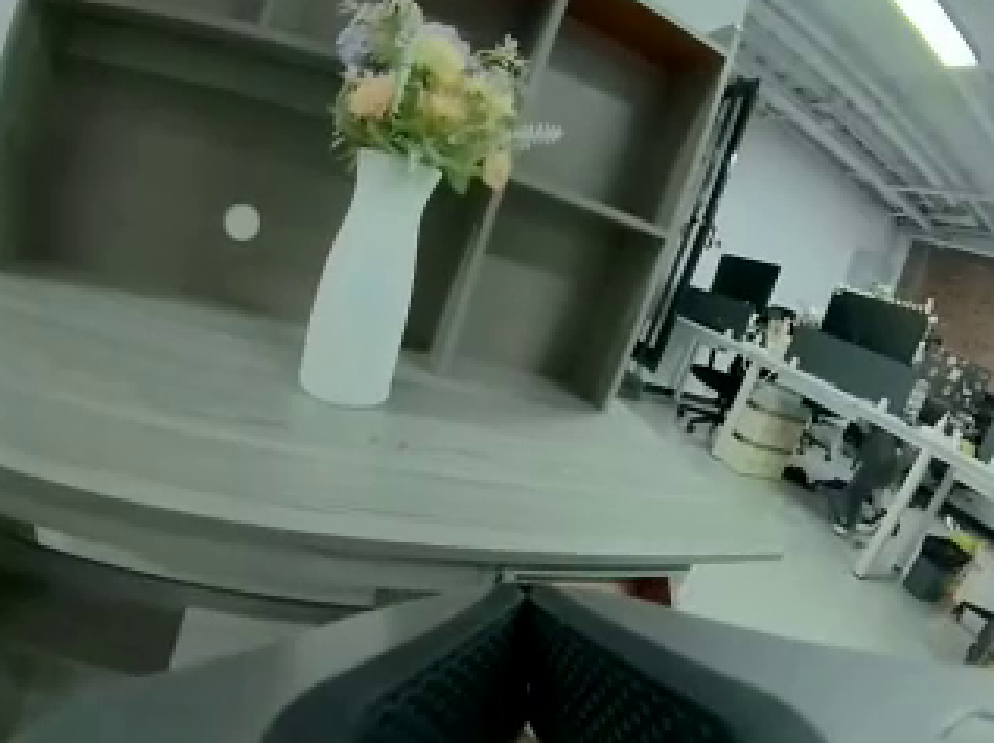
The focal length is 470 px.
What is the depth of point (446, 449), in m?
0.413
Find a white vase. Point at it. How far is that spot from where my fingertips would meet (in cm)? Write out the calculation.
Where the fingertips would meet: at (552, 569), depth ~ 11.0 cm
White vase: at (352, 286), depth ~ 40.3 cm
Forward = object depth - fingertip depth = 40.3 - 11.0 = 29.3 cm
Right of the fingertips ~ -15.6 cm
Down from the fingertips ~ -11.2 cm
Total distance = sqrt(forward**2 + right**2 + down**2) = sqrt(29.3**2 + (-15.6)**2 + (-11.2)**2) = 35.0 cm
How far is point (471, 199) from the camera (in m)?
0.606
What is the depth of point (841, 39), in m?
2.152
